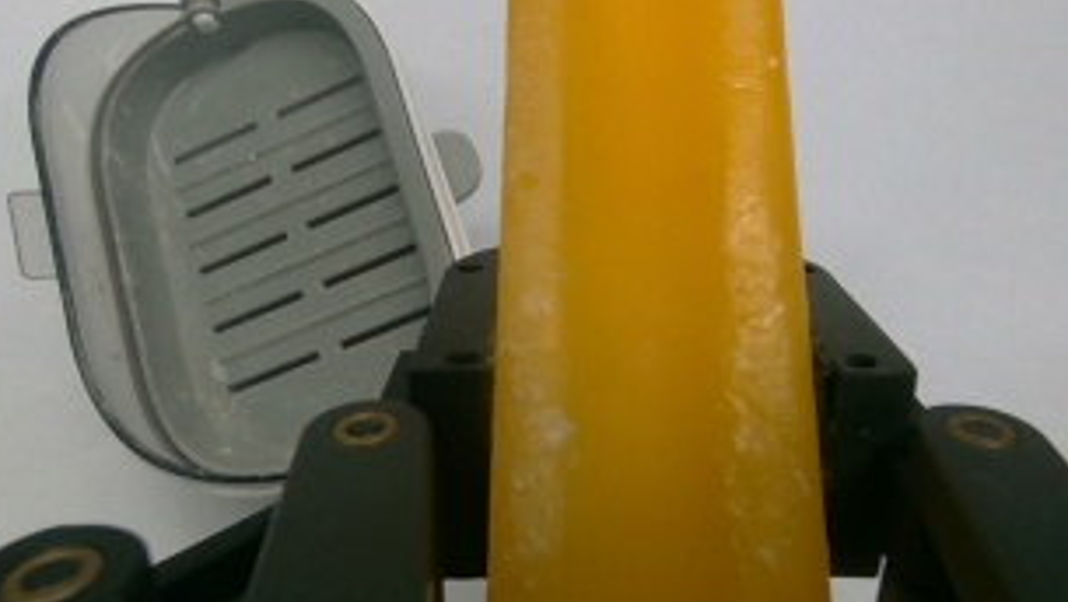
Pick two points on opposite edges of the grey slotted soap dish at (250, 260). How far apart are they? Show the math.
Physical size ≈ 8.1 cm
Edge pixels: (60, 269), (449, 198)
Apparent size = √((449 − 60)² + (269 − 198)²) = 395 px
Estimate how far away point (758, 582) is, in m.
0.070
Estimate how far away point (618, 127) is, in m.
0.081
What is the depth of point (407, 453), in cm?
7.3
